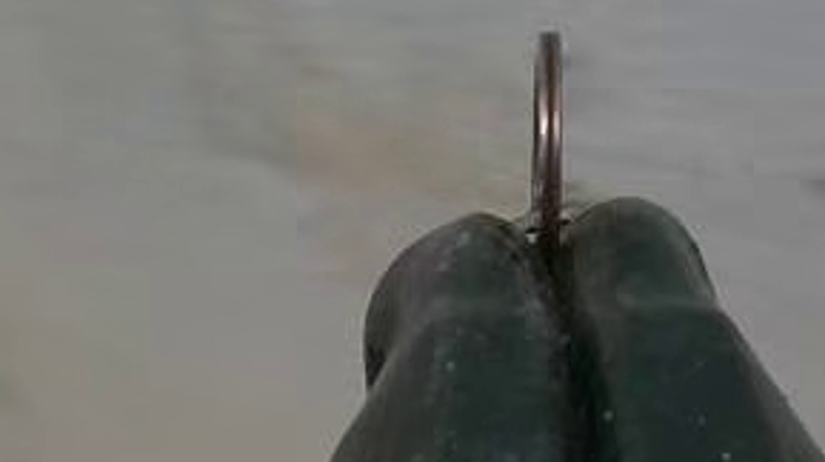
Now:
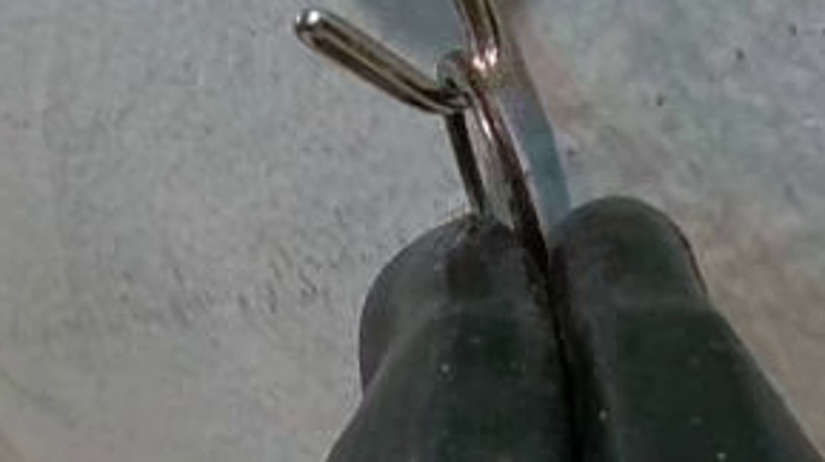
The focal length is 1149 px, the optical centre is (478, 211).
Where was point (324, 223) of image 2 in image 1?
out of view
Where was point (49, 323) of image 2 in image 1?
out of view
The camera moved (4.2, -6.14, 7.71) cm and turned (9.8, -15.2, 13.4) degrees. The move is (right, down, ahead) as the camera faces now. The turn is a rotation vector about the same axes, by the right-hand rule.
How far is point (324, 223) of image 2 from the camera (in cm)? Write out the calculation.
In image 1: out of view, so can't triangulate
Estimated depth ~ 15.5 cm
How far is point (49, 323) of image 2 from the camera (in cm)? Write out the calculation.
In image 1: out of view, so can't triangulate
Estimated depth ~ 24.8 cm
